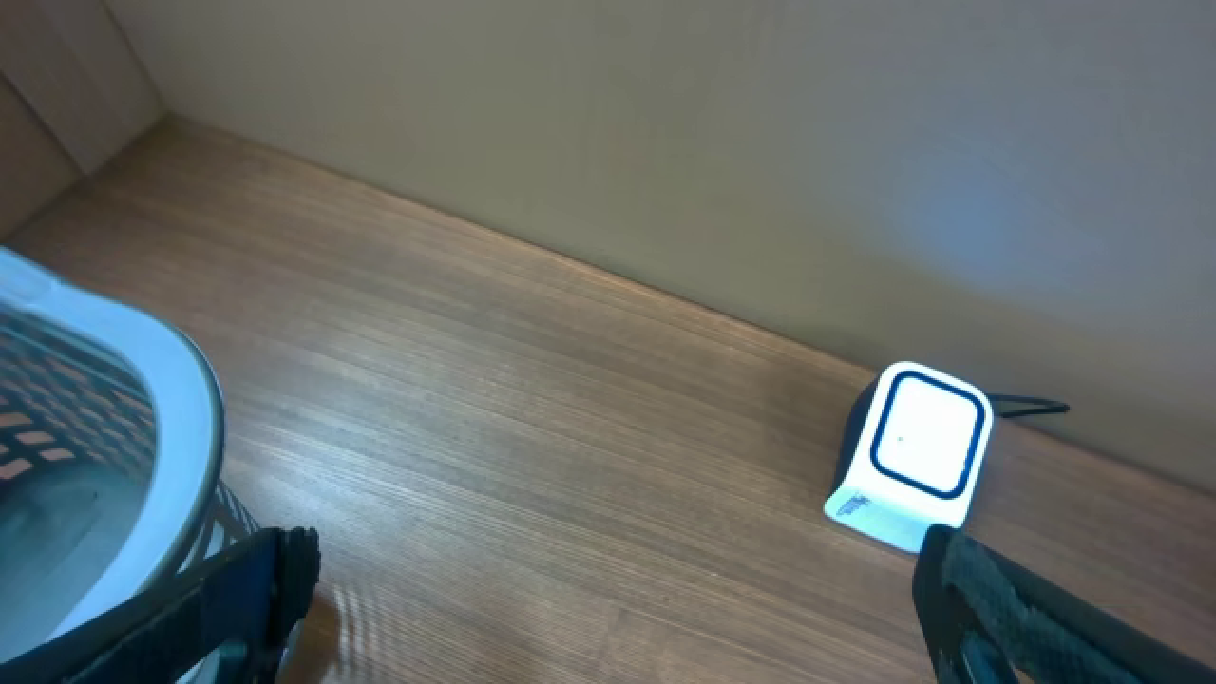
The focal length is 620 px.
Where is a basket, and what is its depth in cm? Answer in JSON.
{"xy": [120, 510], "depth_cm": 42.8}
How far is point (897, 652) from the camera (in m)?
0.449
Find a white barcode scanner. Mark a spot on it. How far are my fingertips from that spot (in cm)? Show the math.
Where the fingertips would meet: at (602, 561), depth ≈ 9.5 cm
White barcode scanner: at (918, 428), depth ≈ 46.4 cm
Forward = object depth − fingertip depth = 46.4 − 9.5 = 36.9 cm
Right of the fingertips ≈ 23.5 cm
Down from the fingertips ≈ 3.1 cm
Straight-line distance = √(forward² + right² + down²) = √(36.9² + 23.5² + 3.1²) = 43.9 cm
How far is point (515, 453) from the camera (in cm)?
50.3
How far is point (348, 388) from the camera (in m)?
0.518
